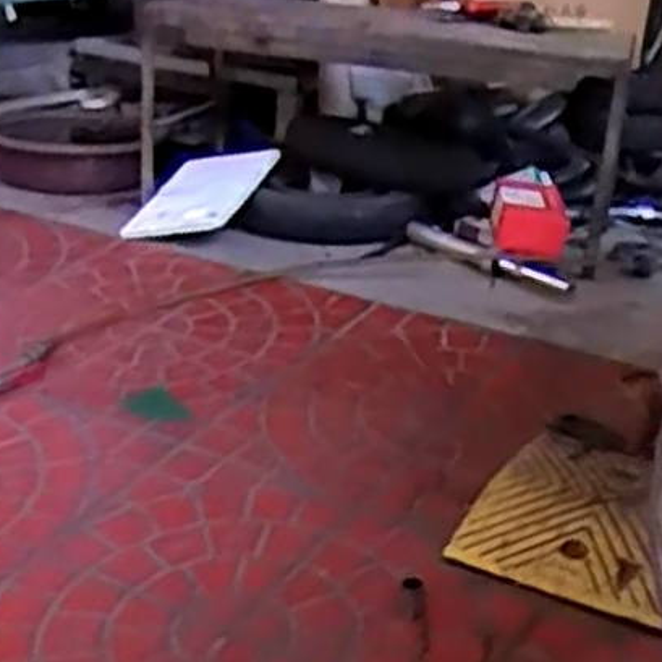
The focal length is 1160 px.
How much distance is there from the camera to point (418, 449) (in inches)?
54.29

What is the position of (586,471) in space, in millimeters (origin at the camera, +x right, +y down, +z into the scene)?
(295, 163, 1326)

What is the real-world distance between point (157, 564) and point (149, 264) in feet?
2.621

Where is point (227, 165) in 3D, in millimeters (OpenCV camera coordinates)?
(-191, -304, 2185)

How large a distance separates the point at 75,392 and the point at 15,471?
0.182m

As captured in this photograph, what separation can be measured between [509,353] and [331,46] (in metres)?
0.672

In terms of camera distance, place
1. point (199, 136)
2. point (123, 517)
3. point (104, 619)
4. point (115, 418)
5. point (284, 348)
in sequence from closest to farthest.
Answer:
point (104, 619) → point (123, 517) → point (115, 418) → point (284, 348) → point (199, 136)

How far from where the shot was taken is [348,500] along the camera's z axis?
51.77 inches

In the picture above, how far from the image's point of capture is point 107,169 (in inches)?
87.64

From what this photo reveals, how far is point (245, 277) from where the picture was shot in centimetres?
190.0

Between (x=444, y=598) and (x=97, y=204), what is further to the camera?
(x=97, y=204)

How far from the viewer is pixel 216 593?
1170 mm

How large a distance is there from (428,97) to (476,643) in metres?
1.636

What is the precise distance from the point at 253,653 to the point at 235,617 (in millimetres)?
55

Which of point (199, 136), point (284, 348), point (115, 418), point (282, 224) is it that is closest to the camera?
point (115, 418)

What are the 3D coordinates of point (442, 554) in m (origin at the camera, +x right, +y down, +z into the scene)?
(0.118, 0.237, 1.213)

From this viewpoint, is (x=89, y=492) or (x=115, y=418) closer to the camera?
(x=89, y=492)

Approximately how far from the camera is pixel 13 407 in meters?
1.489

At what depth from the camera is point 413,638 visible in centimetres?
110.6

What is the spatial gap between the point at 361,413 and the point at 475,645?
46.4 centimetres

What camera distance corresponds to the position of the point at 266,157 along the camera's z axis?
86.52 inches

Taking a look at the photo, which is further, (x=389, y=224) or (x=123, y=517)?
(x=389, y=224)

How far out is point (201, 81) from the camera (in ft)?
7.895
